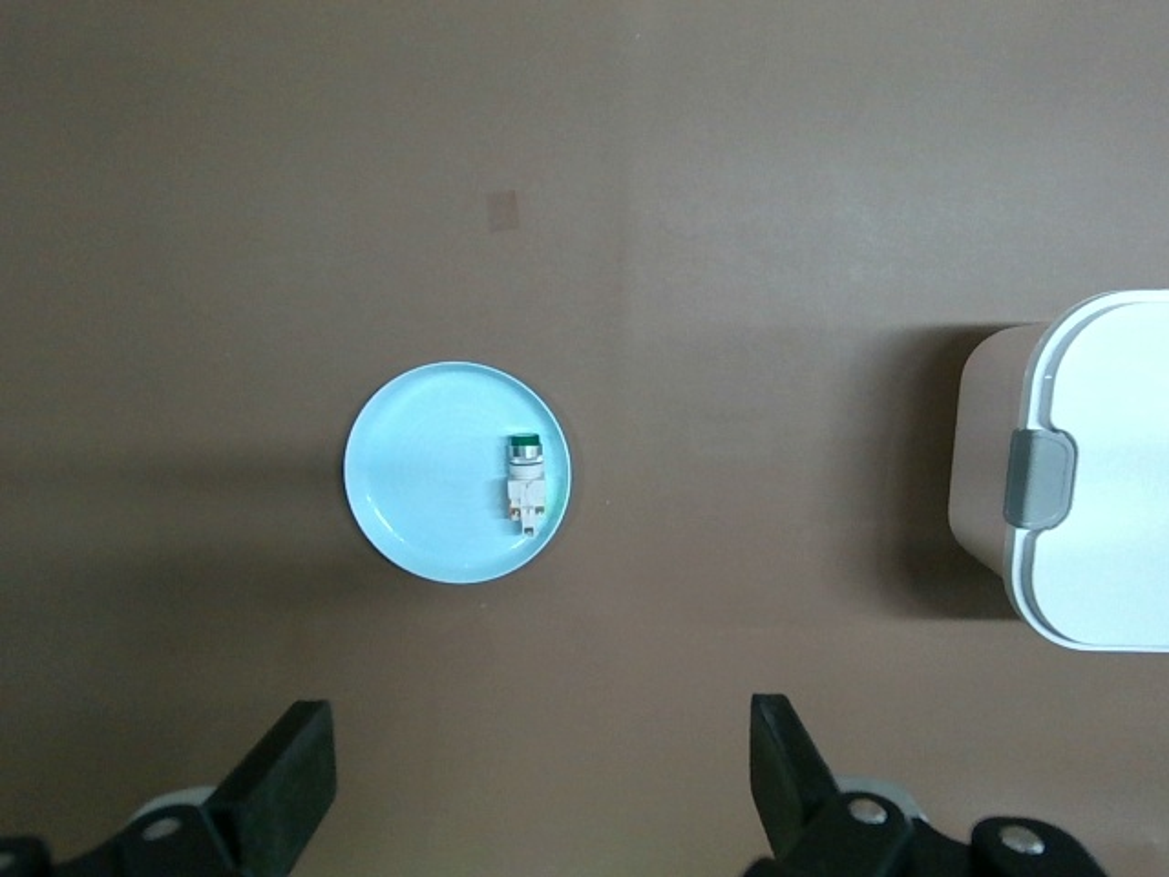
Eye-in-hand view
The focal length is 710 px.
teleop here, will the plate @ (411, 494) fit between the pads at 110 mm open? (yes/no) no
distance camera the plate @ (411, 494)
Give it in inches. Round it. Looks like 23 in.
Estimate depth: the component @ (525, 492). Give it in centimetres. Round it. I'd say 56 cm.
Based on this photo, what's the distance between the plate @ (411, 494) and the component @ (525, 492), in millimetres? My estimate is 102 mm.
